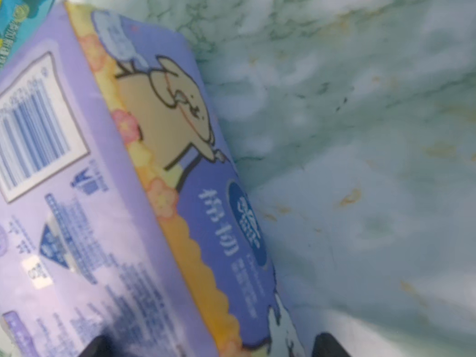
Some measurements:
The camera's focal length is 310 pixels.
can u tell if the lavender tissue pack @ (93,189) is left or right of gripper left
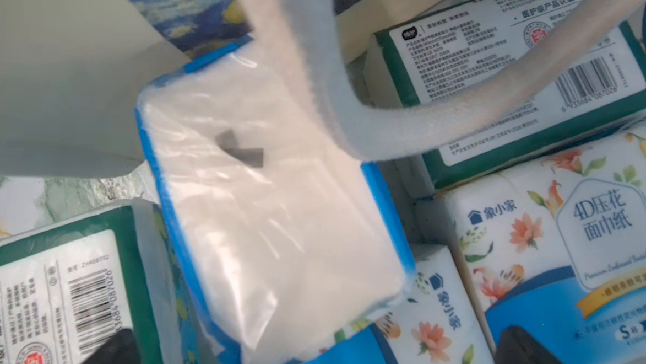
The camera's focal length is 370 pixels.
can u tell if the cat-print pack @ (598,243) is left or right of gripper right
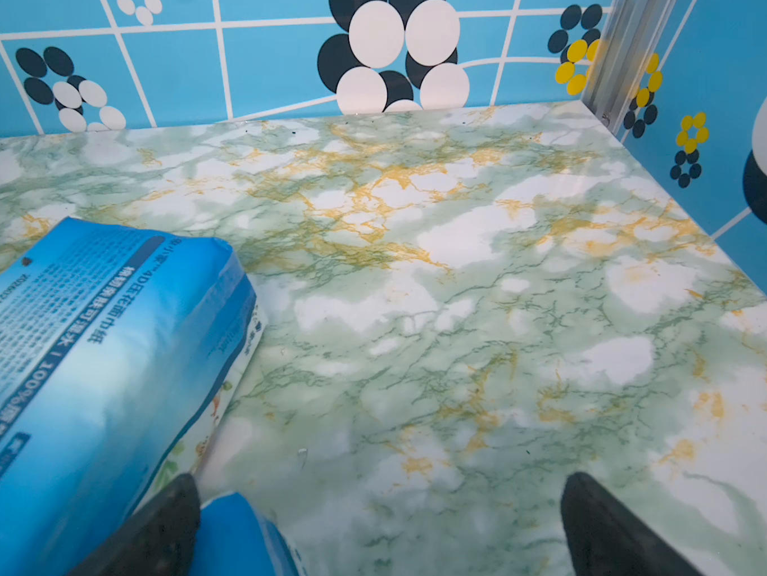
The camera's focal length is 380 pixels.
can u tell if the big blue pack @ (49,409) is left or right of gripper left
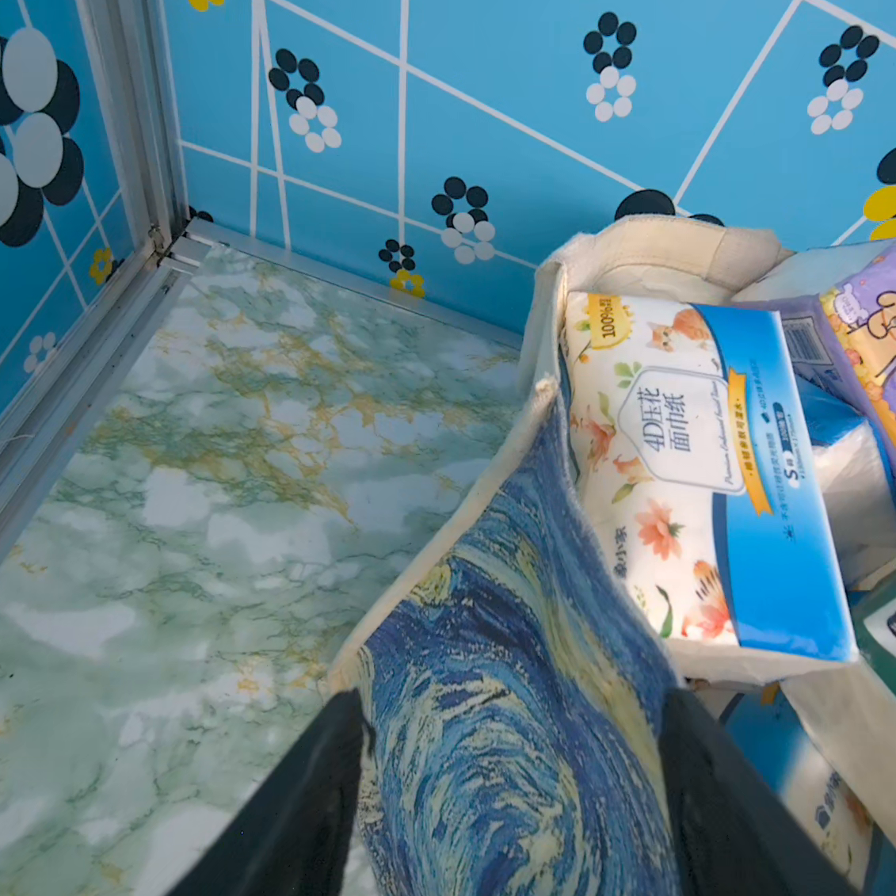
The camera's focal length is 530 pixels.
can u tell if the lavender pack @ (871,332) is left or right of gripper right
